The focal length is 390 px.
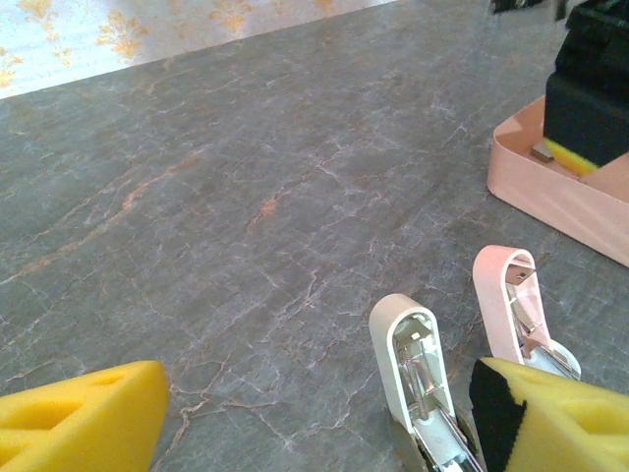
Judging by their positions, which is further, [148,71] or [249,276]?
[148,71]

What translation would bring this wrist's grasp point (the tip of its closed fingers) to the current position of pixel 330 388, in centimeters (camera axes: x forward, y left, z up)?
(10.1, -0.9, -4.2)

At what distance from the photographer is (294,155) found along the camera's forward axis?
1.102ft

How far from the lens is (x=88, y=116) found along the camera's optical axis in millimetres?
407

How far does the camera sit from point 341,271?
24.6cm

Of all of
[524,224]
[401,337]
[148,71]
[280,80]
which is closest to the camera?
[401,337]

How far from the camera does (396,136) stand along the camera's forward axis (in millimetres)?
348

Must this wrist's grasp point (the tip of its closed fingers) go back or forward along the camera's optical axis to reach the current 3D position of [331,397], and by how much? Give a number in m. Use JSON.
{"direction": "forward", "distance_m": 0.098}

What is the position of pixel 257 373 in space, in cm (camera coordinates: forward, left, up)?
(20.3, 2.7, -7.2)

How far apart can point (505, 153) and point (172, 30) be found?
44.1 cm

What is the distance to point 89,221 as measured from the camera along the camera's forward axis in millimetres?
292

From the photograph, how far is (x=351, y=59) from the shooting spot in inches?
18.43

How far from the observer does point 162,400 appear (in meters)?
0.095

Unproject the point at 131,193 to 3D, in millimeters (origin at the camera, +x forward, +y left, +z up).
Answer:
(313, 145, 36)

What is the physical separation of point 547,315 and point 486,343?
42 millimetres

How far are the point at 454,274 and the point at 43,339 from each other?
0.248 m

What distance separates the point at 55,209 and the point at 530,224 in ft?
1.167

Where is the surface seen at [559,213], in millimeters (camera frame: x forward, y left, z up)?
(252, -164, 15)

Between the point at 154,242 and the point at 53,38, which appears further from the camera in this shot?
the point at 53,38

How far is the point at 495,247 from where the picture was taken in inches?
6.64

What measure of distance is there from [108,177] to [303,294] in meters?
0.211

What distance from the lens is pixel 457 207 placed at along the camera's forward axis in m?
0.280

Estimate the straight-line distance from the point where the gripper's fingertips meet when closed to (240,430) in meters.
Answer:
0.112

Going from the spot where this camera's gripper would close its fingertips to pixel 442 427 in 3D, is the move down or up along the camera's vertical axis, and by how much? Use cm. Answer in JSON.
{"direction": "down", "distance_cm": 4.5}

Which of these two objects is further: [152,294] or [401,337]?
[152,294]

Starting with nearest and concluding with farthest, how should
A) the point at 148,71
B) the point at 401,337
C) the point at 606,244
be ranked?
the point at 401,337, the point at 606,244, the point at 148,71

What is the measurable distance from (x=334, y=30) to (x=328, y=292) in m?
0.445
